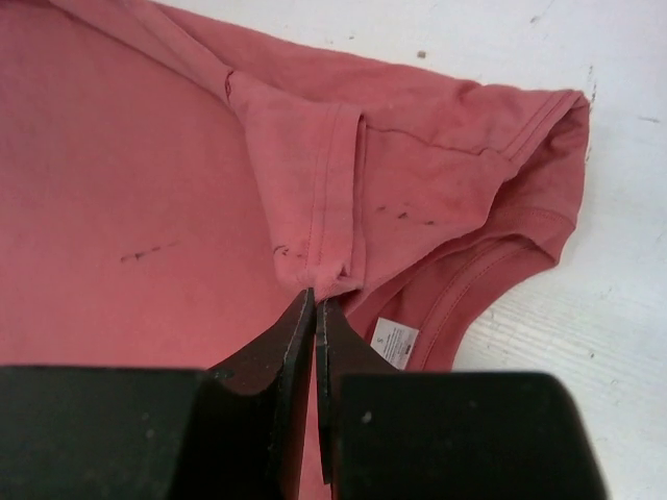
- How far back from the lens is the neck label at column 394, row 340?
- Roughly 0.226 m from the viewpoint.
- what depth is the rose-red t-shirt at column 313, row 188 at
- It's about 0.231 m away.
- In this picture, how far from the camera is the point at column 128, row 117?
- Roughly 0.340 m.
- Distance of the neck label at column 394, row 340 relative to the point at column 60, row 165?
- Roughly 0.324 m in a straight line.
